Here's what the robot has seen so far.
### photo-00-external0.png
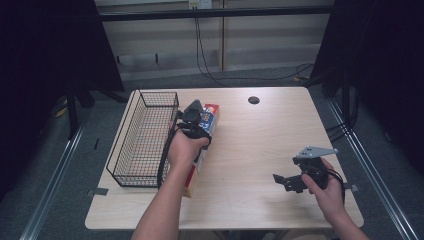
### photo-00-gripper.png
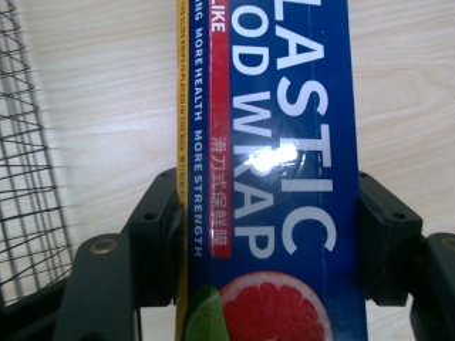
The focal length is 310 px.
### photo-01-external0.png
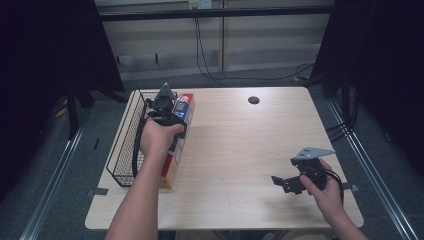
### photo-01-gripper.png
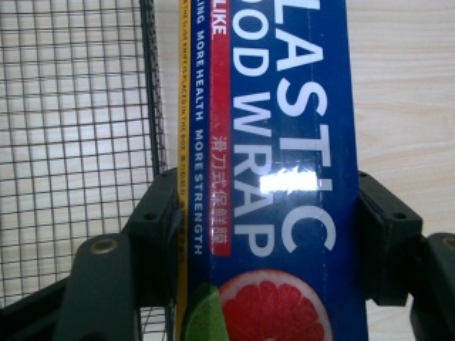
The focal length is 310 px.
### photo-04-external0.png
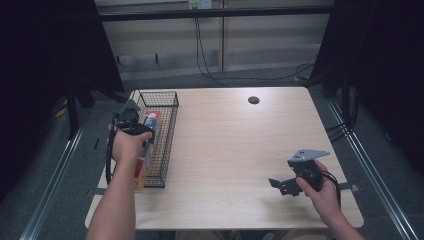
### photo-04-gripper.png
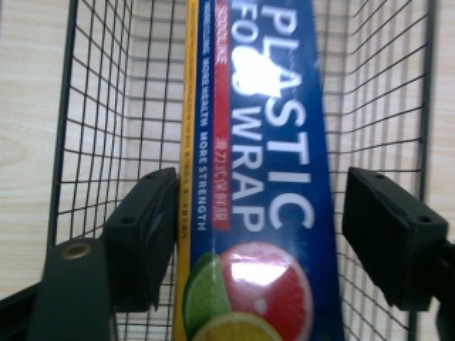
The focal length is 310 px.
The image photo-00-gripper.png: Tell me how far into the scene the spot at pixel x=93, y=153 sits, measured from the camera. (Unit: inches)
The camera is 8.1 in from the spot at pixel x=93, y=153.

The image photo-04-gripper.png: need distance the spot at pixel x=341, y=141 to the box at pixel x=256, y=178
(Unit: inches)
About 5.7 in, straight-line.

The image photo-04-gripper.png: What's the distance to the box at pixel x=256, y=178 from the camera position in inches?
It's 3.0 in away.

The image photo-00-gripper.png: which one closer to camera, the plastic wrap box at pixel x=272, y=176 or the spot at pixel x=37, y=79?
The plastic wrap box at pixel x=272, y=176 is nearer.

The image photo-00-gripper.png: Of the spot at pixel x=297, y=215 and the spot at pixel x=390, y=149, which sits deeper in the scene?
It's the spot at pixel x=390, y=149.

